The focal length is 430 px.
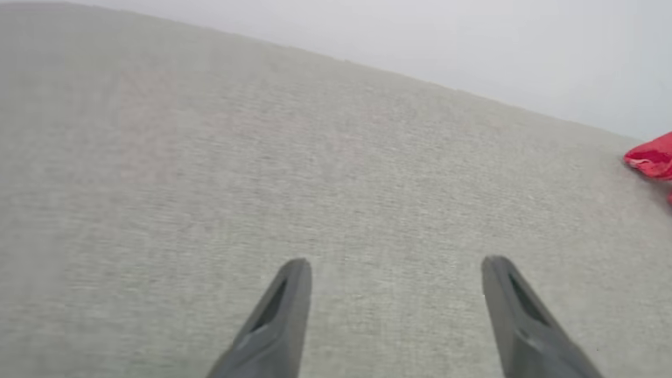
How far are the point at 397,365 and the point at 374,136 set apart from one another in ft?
0.541

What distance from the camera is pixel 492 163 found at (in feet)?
0.994

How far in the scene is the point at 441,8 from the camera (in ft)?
1.646

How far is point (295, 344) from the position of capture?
88 mm

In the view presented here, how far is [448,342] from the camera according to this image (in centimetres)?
19.7

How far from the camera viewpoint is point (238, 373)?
0.241ft

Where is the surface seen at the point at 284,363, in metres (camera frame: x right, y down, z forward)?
(-0.010, 0.034, 0.083)

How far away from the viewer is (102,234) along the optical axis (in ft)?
0.705

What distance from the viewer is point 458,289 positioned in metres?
0.218

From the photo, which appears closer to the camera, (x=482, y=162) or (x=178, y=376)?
(x=178, y=376)

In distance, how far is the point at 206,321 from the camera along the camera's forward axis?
0.191 m

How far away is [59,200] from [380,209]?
16.1cm

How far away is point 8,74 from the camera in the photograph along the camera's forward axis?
30.2 centimetres

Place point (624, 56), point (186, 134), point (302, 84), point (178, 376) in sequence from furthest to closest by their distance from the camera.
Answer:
point (624, 56), point (302, 84), point (186, 134), point (178, 376)

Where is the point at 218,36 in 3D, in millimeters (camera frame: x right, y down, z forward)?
(-98, -129, 387)

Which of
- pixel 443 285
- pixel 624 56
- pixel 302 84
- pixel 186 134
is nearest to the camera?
pixel 443 285

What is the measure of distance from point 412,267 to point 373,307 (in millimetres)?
34

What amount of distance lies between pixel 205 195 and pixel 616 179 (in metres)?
0.302

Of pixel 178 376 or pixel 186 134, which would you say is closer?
pixel 178 376

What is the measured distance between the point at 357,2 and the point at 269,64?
7.88 inches

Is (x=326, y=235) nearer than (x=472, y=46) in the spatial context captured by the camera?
Yes

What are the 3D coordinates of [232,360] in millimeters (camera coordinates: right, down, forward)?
(-18, 30, 76)

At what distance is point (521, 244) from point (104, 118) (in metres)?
0.262
